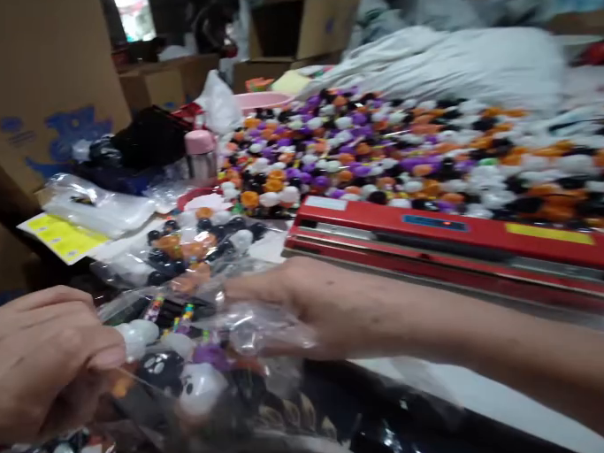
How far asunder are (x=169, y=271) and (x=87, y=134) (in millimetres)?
645

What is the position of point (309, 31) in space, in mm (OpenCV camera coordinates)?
(41, -1696, 1948)

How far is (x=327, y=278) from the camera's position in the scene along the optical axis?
0.18 metres

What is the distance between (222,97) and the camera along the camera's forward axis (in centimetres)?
86.0

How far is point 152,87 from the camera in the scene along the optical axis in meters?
1.93

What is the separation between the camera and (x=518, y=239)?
22.86 inches

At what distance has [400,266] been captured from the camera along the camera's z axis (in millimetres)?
545

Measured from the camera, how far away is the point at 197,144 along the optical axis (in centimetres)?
60.1

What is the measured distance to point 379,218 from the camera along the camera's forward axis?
0.57m

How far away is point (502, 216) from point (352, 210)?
1.077 feet

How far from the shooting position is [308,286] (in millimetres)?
173

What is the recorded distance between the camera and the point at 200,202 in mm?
679

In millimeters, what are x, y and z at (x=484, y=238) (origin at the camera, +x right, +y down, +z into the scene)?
(267, 24, 568)

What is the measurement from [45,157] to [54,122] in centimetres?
11.8

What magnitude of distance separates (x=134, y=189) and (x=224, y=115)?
1.527ft

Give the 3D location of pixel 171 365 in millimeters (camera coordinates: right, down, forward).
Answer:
(-101, 151, 207)

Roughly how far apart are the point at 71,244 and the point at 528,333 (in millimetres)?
711

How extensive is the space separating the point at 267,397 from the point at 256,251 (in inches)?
11.98
